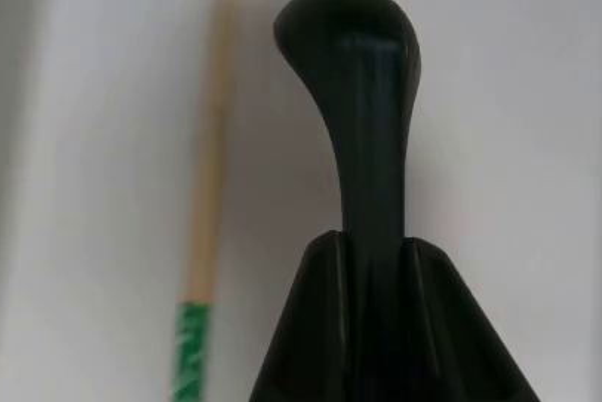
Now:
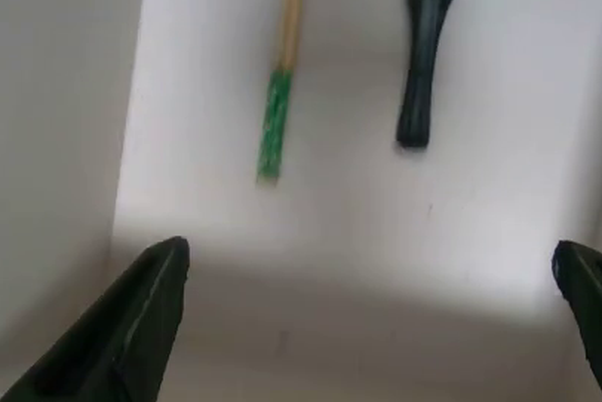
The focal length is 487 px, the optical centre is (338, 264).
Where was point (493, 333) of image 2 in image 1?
out of view
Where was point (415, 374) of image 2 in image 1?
out of view
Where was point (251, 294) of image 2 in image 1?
out of view
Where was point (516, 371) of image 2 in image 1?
out of view
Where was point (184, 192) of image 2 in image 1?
out of view
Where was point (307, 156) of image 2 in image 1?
out of view
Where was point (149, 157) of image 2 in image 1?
out of view
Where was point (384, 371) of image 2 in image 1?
out of view
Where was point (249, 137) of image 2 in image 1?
out of view
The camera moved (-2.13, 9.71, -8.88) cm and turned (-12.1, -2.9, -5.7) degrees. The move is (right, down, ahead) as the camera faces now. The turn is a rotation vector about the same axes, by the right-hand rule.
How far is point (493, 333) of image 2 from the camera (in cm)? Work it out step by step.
Same point in image 1: out of view, so can't triangulate
Depth ≈ 34.5 cm
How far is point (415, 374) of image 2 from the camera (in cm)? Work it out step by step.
Same point in image 1: out of view, so can't triangulate
Depth ≈ 35.1 cm
